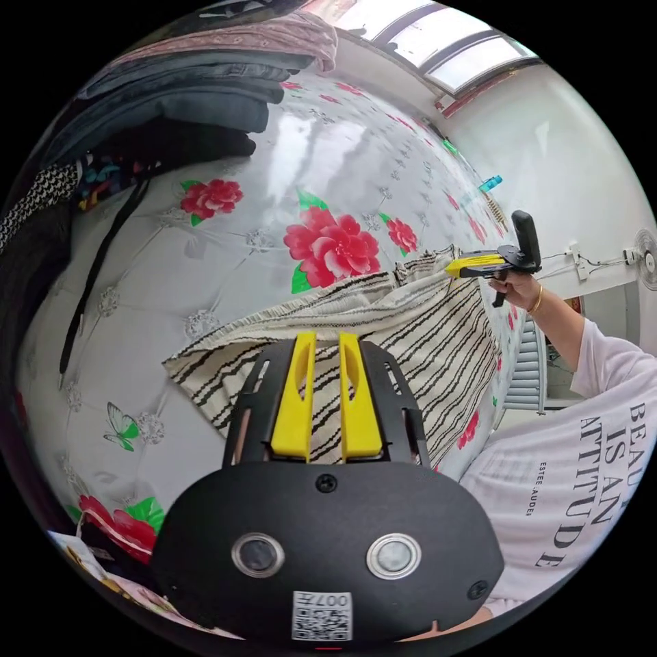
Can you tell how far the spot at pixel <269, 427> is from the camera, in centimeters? Somewhere near 6.6 centimeters.
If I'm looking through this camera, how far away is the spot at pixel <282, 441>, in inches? I'd estimate 2.4 inches.
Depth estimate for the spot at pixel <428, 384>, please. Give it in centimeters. Maybe 27.1 centimeters.
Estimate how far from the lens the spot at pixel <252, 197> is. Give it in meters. I'd say 0.212 meters.
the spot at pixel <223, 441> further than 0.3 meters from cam no
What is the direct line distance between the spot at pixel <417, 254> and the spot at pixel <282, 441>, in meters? 0.369 meters or so.
